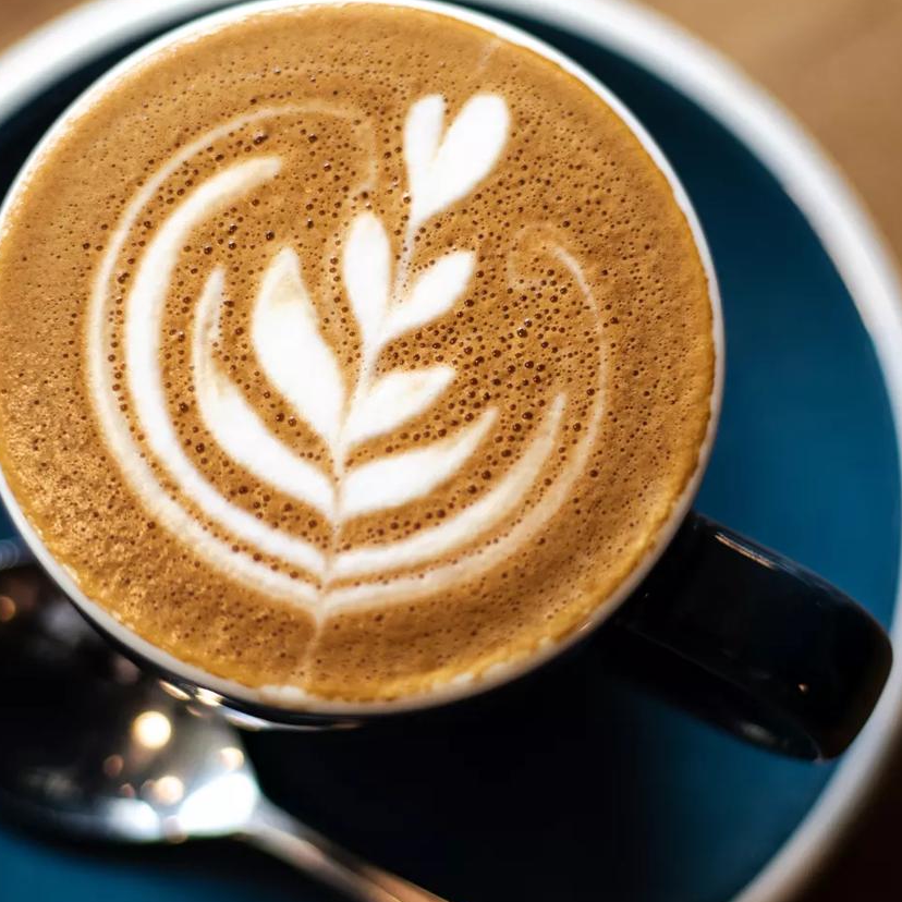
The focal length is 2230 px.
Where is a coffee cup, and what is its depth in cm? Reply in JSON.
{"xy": [644, 590], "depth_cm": 24.4}
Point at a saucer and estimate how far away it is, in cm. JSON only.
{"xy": [402, 789], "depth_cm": 27.7}
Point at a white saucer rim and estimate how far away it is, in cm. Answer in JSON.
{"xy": [123, 27], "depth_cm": 27.4}
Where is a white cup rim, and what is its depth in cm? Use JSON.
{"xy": [291, 694], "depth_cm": 24.0}
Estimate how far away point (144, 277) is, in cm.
24.8
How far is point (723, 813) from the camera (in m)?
0.272
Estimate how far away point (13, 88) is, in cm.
27.4
